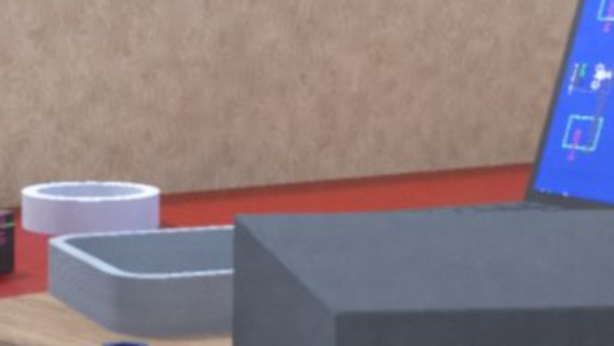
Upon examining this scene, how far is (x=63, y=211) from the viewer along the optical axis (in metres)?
0.987

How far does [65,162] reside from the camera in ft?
3.751

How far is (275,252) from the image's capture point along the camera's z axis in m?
0.476

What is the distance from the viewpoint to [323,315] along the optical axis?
1.319 feet

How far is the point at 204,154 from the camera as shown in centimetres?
122.9

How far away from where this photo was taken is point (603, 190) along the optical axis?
1.041 m
